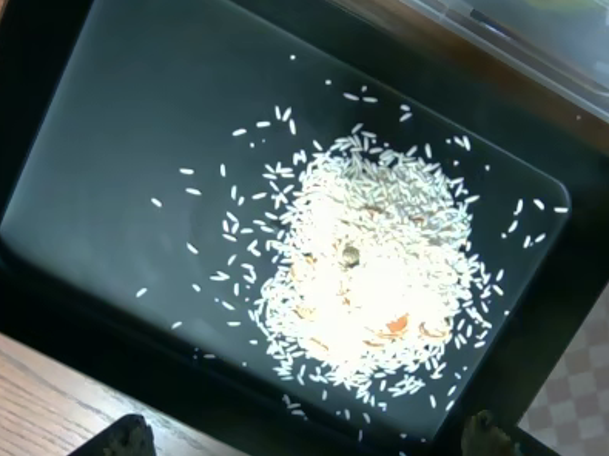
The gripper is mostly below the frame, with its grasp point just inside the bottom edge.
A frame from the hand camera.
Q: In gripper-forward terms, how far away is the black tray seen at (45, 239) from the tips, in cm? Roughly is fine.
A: Roughly 16 centimeters ahead of the tips.
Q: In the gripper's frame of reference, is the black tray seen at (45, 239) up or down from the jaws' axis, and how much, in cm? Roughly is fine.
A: You'd move 3 centimeters down.
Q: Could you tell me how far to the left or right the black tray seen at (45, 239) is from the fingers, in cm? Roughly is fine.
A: Roughly 13 centimeters to the left.
